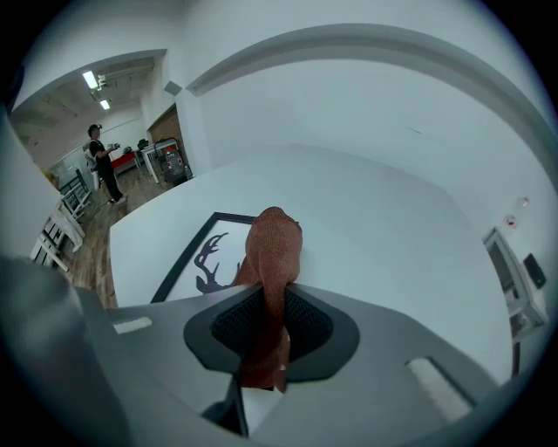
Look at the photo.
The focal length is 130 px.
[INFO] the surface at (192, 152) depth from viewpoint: 59.6 inches.
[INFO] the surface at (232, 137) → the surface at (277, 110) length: 24.6 inches.
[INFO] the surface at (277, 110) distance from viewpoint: 31.2 inches.
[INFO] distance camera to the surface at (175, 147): 75.1 inches.
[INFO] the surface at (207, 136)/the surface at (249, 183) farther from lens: The surface at (207, 136).
